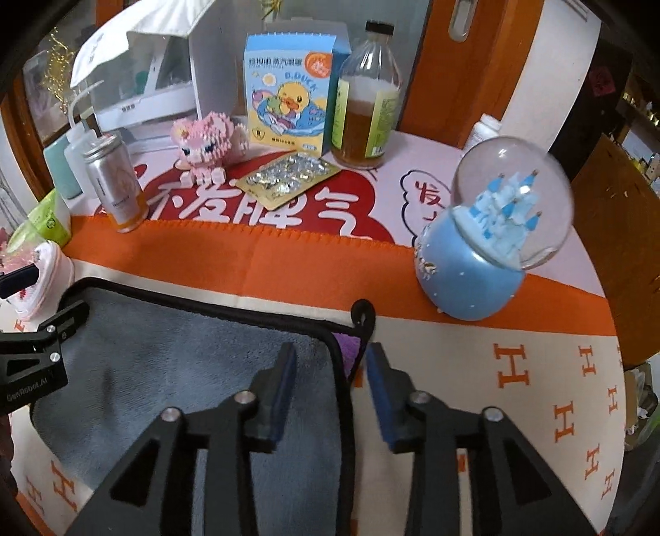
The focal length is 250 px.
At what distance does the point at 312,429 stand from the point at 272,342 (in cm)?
6.4

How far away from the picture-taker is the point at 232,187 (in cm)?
26.9

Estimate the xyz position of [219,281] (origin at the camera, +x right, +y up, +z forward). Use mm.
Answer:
(-96, 2, 203)

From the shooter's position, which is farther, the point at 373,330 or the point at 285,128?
the point at 285,128

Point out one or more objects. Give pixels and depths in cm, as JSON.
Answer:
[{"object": "snow globe", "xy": [490, 247], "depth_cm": 15.4}]

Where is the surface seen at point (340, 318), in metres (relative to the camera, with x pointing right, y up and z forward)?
(0.008, -0.027, 0.197)

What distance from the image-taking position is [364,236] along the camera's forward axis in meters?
0.247

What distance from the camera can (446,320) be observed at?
0.206m

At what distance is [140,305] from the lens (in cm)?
17.0

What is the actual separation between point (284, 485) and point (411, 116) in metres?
0.561

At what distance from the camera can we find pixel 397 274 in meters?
0.225

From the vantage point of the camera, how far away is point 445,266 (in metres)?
0.178

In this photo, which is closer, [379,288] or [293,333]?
[293,333]

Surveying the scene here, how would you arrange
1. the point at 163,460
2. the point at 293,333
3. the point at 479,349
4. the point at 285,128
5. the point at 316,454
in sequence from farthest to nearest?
the point at 285,128 > the point at 479,349 > the point at 293,333 > the point at 316,454 > the point at 163,460

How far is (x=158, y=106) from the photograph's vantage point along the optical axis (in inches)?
9.12

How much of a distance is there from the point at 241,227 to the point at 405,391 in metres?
0.214

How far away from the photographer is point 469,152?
0.141 meters

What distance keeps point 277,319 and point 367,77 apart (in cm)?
26.3
